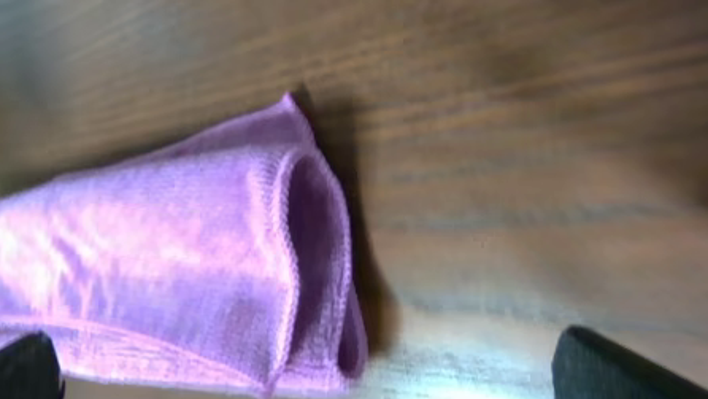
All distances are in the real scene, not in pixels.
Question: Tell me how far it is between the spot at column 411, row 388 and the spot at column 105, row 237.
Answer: 151mm

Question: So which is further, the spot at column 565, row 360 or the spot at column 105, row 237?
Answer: The spot at column 105, row 237

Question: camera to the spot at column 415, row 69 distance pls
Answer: 169mm

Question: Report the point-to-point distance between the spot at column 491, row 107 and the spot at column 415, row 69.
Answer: 28mm

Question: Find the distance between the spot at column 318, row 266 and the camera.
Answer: 175mm

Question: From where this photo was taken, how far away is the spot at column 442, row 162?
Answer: 166mm

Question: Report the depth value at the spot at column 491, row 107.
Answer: 157mm

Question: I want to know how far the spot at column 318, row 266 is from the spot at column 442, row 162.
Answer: 53mm

